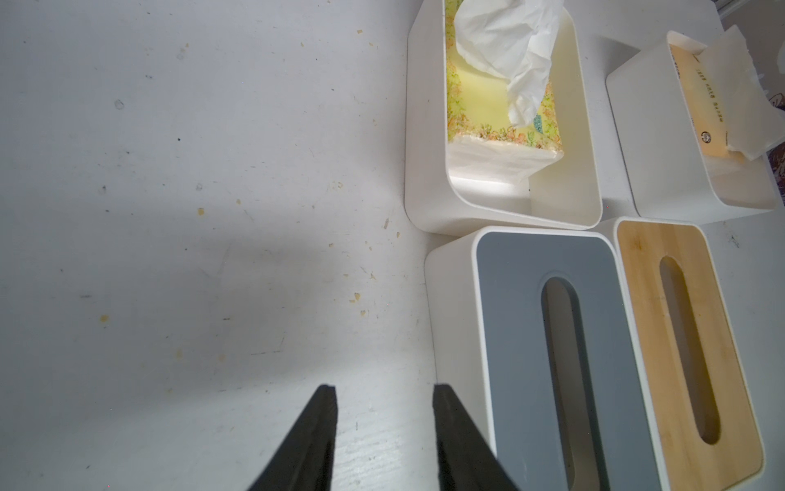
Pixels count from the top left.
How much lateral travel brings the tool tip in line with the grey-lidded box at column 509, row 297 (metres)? right: 0.066
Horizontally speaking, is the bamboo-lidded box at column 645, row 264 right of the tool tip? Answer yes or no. Yes.
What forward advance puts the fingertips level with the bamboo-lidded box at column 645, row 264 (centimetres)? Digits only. 10.7
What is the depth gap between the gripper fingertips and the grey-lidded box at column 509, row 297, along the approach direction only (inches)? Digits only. 2.2
